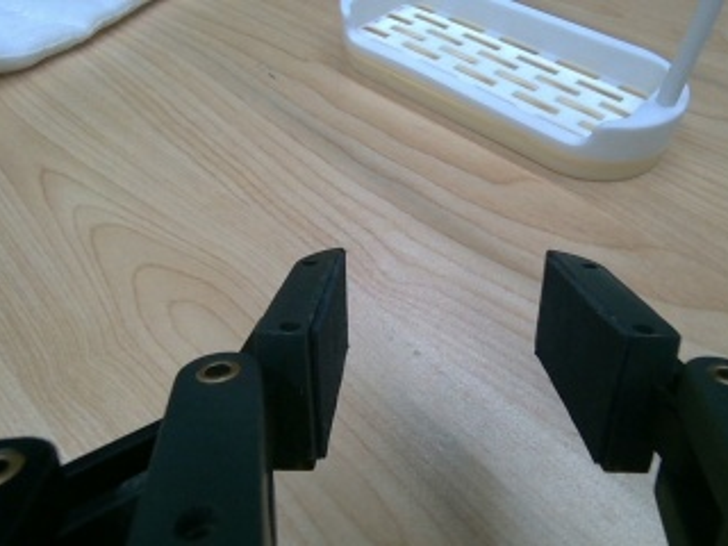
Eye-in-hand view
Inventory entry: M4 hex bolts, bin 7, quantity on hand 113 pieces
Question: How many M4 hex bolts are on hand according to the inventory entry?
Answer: 113 pieces

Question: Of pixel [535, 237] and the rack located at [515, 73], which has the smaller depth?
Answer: pixel [535, 237]

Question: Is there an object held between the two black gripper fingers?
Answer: No, nothing is held.

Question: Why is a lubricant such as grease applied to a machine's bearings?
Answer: Grease reduces friction and wear between the moving parts.

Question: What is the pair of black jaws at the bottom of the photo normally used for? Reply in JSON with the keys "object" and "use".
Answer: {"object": "gripper jaws", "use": "grasping and holding objects"}

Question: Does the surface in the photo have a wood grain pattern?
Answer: Yes, the surface shows a light wood grain pattern.

